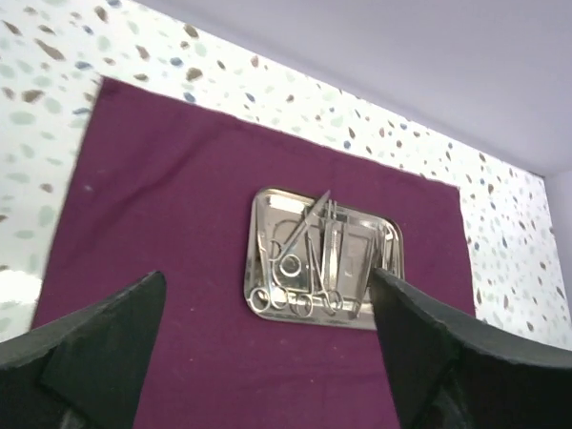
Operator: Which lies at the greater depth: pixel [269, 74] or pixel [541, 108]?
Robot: pixel [541, 108]
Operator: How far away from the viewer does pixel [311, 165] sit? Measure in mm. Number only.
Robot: 521
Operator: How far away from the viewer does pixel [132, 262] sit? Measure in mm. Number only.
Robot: 376
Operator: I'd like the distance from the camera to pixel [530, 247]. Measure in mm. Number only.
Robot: 733
